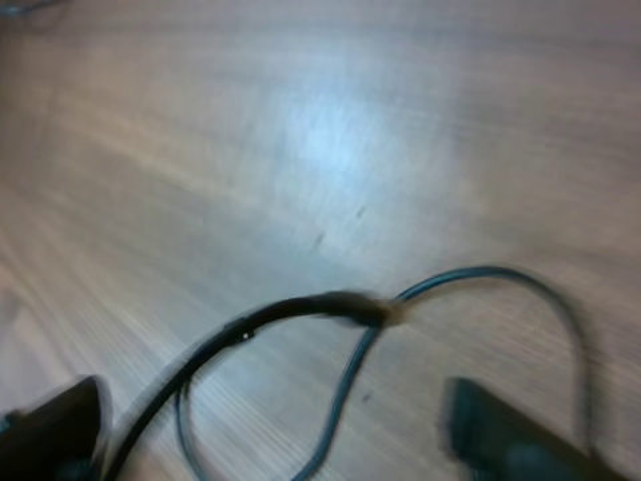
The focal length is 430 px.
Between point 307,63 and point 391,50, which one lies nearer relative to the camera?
point 391,50

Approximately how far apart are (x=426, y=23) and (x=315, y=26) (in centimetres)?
8.9

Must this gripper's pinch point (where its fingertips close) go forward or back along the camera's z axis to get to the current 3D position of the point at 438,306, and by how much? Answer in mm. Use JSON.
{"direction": "forward", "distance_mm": 165}

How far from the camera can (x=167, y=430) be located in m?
0.36

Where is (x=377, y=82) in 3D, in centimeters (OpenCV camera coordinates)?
(3.8, -10.7, 29.7)

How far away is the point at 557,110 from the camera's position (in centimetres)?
23.9

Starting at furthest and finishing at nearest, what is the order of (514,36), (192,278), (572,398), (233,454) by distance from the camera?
1. (192,278)
2. (233,454)
3. (514,36)
4. (572,398)

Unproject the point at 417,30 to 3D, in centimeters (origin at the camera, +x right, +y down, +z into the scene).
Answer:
(6.3, -13.7, 28.6)

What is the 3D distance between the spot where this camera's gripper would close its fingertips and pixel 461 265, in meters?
0.18

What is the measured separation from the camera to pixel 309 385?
29.7 centimetres

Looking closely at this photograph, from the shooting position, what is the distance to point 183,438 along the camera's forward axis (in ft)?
1.16

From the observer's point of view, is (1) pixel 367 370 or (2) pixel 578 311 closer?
(2) pixel 578 311

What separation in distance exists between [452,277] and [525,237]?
0.145 feet

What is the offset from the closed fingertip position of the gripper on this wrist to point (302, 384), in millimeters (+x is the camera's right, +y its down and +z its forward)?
(-5, 65, 206)

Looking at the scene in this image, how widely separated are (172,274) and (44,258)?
24.5cm

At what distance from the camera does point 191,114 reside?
15.49 inches

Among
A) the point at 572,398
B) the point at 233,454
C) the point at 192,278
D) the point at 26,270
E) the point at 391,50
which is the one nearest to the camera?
the point at 572,398

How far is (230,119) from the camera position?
14.41 inches

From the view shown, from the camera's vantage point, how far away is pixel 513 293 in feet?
0.79

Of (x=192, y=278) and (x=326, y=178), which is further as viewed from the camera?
(x=192, y=278)

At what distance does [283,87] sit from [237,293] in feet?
0.55

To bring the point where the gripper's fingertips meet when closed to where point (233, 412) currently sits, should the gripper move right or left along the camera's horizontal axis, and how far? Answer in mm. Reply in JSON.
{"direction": "left", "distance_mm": 59}

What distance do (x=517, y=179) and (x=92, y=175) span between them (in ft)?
1.42

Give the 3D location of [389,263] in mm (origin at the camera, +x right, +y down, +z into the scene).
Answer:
(43, 15, 278)

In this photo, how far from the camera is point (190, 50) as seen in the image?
0.41 metres

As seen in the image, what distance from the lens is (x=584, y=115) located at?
0.765 feet

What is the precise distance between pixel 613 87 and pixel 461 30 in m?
0.09
